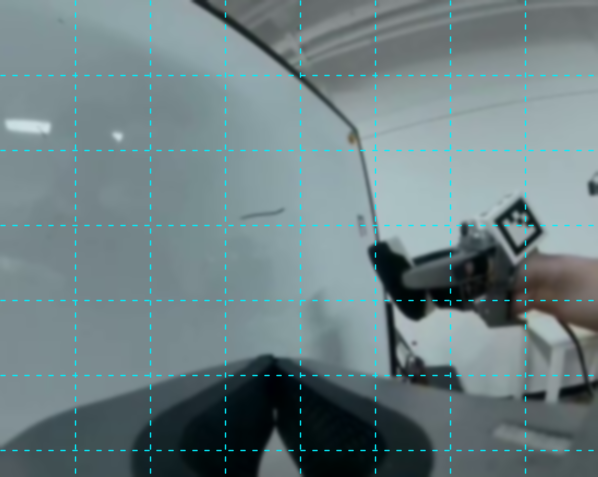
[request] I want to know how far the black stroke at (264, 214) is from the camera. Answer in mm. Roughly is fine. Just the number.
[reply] 309
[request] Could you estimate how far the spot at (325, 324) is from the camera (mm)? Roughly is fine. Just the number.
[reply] 409
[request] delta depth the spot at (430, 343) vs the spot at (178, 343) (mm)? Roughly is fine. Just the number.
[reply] 1488
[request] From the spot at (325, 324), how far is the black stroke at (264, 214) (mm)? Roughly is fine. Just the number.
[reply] 222
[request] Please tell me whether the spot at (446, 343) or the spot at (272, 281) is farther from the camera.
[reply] spot at (446, 343)
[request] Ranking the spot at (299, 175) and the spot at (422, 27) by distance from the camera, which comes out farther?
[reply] spot at (422, 27)
